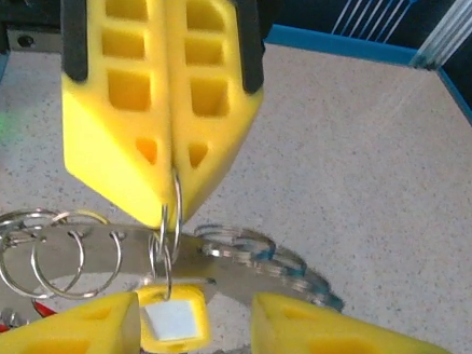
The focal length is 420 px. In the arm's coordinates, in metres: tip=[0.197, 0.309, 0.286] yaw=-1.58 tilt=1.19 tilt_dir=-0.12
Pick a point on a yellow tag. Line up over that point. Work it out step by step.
Yellow tag: at (177, 323)
Where the gripper would land: (172, 345)
Offset right in the image ≈ 0.001 m
Offset up in the image ≈ 0.005 m
Image right, in the arm's axes = (cos(yaw), sin(yaw)) = (cos(-1.58), sin(-1.58)) = (-0.009, -1.000)
Image up, in the arm's axes = (-sin(yaw), cos(yaw)) = (1.000, -0.009)
Move = offset right * image right + offset up * image up = 0.001 * (-0.009, -1.000) + 0.005 * (1.000, -0.009) = (0.005, -0.001) m
Goal = tip + move = (0.197, 0.309) + (0.005, -0.001) = (0.202, 0.308) m
Length of the move = sqrt(0.005^2 + (-0.001)^2) = 0.005 m
Lined up before the move (within 0.02 m)? 0.005 < 0.02, so yes
